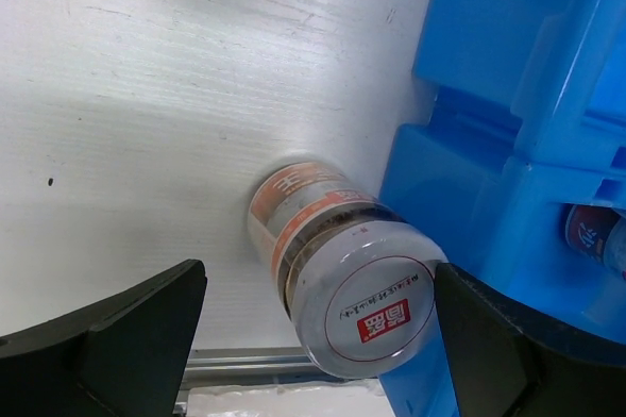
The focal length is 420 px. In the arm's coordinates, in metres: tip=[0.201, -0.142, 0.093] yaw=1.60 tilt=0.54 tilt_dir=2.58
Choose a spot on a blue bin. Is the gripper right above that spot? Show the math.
Blue bin: at (556, 55)
Going straight down, the gripper lands at: (317, 271)
Error right in the picture ≈ 0.063 m
Error up in the picture ≈ 0.072 m
Picture right, in the arm's axes = (cos(yaw), sin(yaw)) = (cos(1.60), sin(1.60)) = (-0.029, 1.000)
Picture up, in the arm's axes = (-sin(yaw), cos(yaw)) = (-1.000, -0.029)
Move = error right * picture right + error up * picture up = 0.063 * (-0.029, 1.000) + 0.072 * (-1.000, -0.029) = (-0.074, 0.061) m
New position = tip + move = (0.201, -0.142) + (-0.074, 0.061) = (0.127, -0.081) m
Length of the move = sqrt((-0.074)^2 + 0.061^2) = 0.096 m
Lined up (within 0.02 m)? 0.096 >= 0.02, so no
